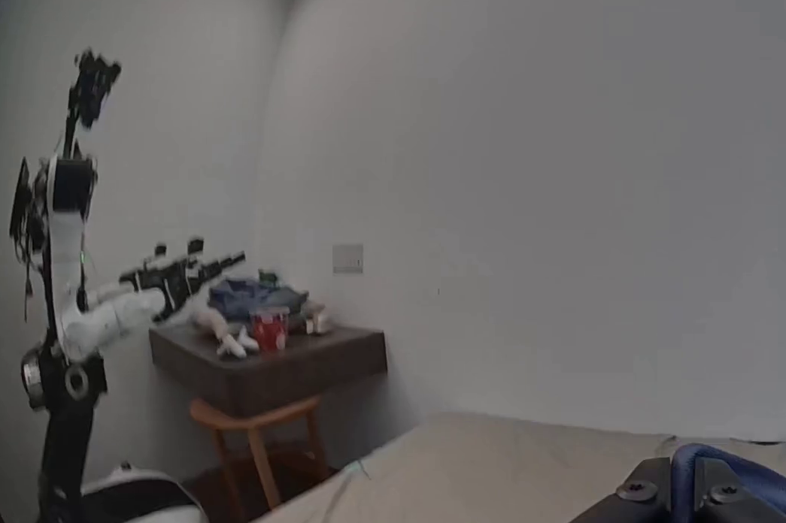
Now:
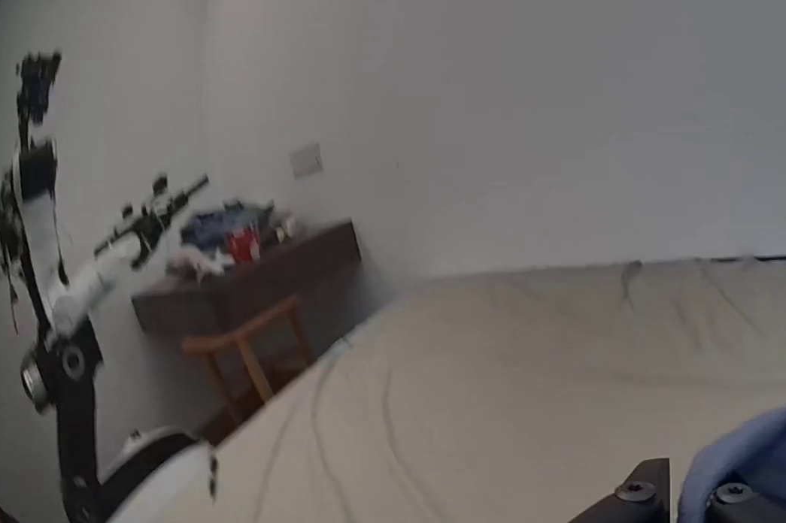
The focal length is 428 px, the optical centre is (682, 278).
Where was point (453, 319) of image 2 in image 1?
[475, 470]
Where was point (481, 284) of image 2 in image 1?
[508, 431]
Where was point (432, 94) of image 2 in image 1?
[483, 228]
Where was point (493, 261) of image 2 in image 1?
[522, 408]
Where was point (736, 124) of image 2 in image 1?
out of view
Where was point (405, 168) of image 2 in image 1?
[446, 296]
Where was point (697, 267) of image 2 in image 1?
[733, 450]
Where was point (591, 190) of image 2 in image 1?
[633, 357]
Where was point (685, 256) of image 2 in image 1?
[721, 434]
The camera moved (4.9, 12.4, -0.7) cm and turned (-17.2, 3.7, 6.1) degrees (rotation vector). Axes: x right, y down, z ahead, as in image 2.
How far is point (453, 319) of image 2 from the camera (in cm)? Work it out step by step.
Match in image 1: (475, 470)
Lens distortion: too large to triangulate
Depth by eye ≈ 90.7 cm
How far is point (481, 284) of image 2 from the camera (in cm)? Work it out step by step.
Match in image 1: (508, 431)
Lens distortion: too large to triangulate
Depth by eye ≈ 111.0 cm
